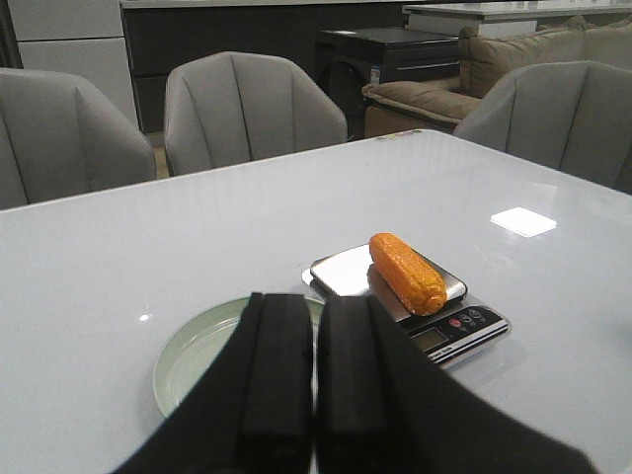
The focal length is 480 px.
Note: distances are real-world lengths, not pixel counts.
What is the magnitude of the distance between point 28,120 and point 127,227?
0.486 meters

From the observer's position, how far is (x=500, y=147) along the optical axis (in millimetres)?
1209

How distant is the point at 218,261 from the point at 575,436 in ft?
1.453

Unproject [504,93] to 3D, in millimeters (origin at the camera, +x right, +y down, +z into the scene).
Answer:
(453, -295, 1179)

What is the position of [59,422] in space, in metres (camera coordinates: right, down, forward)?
(-0.220, 0.177, 0.418)

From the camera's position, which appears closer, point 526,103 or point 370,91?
point 526,103

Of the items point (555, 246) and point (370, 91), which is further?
point (370, 91)

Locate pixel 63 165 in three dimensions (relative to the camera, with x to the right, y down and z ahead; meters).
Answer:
(-0.552, -0.109, 1.065)

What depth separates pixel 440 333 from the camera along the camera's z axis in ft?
1.600

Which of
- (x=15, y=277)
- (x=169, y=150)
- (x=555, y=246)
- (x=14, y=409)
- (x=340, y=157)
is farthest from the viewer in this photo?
(x=169, y=150)

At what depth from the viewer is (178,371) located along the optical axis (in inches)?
17.69

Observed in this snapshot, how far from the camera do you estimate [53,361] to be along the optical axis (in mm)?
484

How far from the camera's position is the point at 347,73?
2315 millimetres

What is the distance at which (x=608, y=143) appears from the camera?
113.6cm

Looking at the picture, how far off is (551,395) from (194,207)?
1.891 feet

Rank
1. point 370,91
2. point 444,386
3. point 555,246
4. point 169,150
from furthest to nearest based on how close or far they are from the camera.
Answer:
point 370,91
point 169,150
point 555,246
point 444,386

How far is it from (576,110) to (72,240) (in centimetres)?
114.8

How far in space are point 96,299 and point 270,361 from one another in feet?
1.825

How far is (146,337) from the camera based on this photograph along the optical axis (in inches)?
20.27

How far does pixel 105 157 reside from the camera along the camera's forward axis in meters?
1.066

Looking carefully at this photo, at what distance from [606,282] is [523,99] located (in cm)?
70.3

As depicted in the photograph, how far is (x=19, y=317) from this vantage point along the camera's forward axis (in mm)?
547

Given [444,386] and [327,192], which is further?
[327,192]
